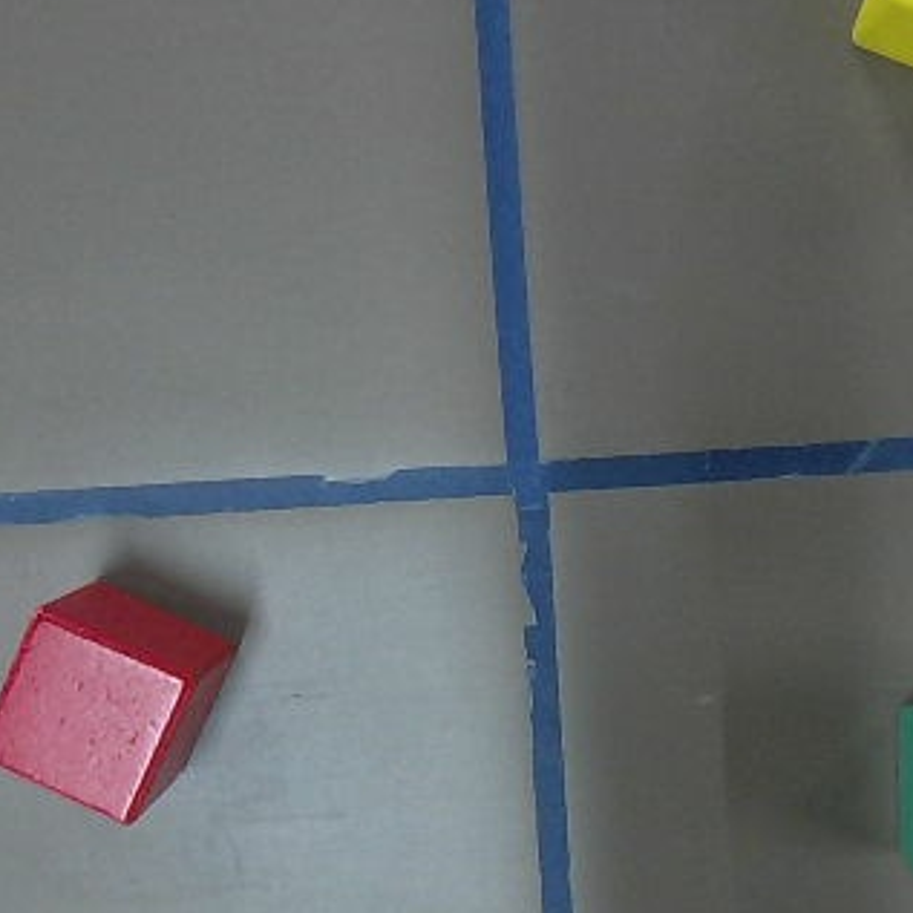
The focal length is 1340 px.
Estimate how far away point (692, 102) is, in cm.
39.1
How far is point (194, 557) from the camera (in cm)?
41.8
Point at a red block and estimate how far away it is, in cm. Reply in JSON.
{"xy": [108, 695], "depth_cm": 37.4}
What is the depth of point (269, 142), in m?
0.394
